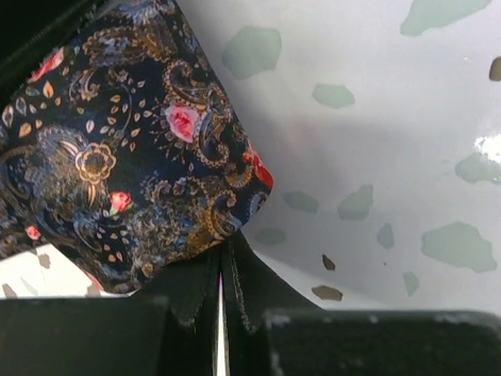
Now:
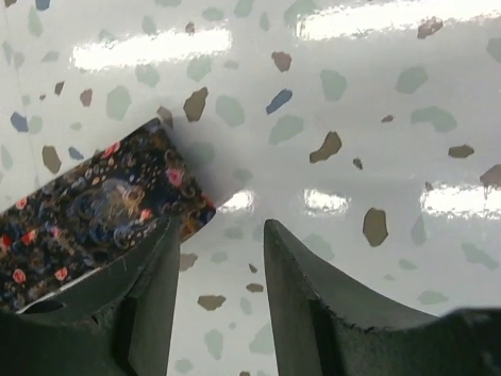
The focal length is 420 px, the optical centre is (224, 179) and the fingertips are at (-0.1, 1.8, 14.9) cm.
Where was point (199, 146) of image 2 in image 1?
[250, 37]
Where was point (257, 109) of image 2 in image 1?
out of view
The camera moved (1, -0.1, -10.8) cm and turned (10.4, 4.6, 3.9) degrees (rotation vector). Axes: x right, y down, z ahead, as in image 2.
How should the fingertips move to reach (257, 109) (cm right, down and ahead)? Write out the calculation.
Match in image 1: out of view, so can't triangulate
Depth ≈ 21.8 cm
Right of the camera = (x − centre x) × depth ÷ focal length = (257 − 224) × 21.8 ÷ 420 = 1.7 cm
Down from the camera = (y − centre y) × depth ÷ focal length = (109 − 179) × 21.8 ÷ 420 = -3.6 cm
Offset = (right, down, depth) − fingertips = (1.7, -3.6, 21.8) − (-0.1, 1.8, 14.9) = (1.8, -5.4, 6.9) cm
Would closing now pinch that exact spot? no
